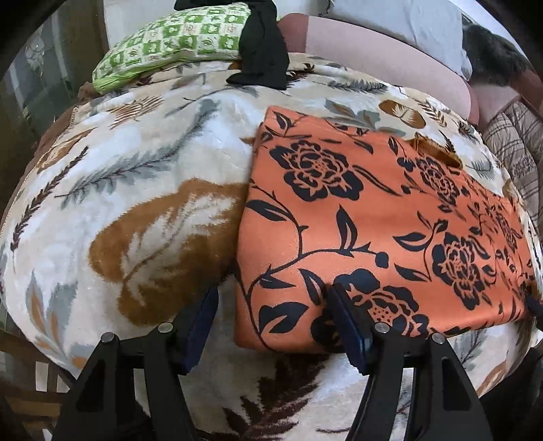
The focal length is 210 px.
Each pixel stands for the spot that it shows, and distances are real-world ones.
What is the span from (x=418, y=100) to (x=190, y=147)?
636 mm

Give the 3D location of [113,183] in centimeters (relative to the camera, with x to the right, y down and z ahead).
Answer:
(-16.8, -5.3, 17.2)

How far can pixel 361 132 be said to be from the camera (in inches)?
8.01

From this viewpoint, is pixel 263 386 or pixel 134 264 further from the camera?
pixel 134 264

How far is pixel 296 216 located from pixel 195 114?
0.593ft

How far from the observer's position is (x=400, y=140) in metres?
0.207

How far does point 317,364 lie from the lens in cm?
10.8

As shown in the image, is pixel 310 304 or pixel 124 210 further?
pixel 124 210

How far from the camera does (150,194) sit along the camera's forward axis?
16.6cm

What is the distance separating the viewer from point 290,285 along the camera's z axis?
4.35 inches

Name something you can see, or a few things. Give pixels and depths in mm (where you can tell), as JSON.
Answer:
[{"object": "floral blanket", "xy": [135, 169], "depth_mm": 184}, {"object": "black garment", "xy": [263, 51]}, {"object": "striped quilt", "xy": [512, 149]}]

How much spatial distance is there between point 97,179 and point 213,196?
163 millimetres

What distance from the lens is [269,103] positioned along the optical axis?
0.276m

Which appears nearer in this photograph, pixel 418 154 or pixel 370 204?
pixel 370 204

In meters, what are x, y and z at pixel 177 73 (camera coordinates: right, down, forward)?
(-0.221, -0.378, 0.349)

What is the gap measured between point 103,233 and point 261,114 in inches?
9.17

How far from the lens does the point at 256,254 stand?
0.377ft

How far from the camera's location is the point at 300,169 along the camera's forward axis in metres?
0.160
